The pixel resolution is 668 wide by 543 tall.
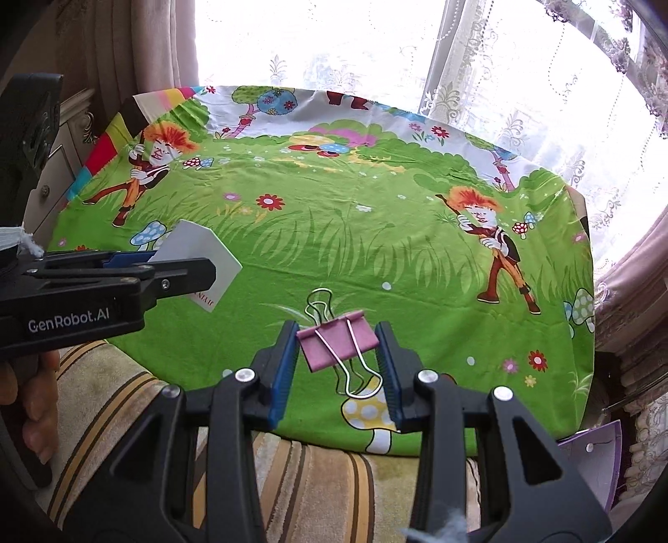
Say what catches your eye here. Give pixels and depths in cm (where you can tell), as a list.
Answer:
- pink binder clip [338, 344]: 10.6 cm
- cabinet [54, 176]
- striped cushion [326, 489]
- green cloth [334, 233]: 30.6 cm

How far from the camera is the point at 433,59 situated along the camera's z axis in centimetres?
46.4

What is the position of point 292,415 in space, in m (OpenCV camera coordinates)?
(-0.036, 0.124, 0.175)

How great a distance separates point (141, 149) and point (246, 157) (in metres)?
0.221

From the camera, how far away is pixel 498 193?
1.430 feet

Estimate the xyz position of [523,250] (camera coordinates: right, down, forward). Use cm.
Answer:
(30.7, -1.5, 34.4)

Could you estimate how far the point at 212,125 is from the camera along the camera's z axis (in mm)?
467

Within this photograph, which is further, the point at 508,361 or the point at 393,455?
the point at 508,361

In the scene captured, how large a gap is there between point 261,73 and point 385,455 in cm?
77.4

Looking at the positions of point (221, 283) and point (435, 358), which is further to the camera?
point (435, 358)

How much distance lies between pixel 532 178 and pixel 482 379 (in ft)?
1.423

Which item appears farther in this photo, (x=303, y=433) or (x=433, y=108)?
(x=433, y=108)

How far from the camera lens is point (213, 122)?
472 mm

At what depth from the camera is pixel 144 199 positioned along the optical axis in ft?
1.027

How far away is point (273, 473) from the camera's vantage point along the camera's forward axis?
0.361 ft

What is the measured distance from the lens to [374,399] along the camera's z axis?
0.190 metres

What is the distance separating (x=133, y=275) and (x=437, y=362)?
0.792ft

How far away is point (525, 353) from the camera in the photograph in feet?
0.741
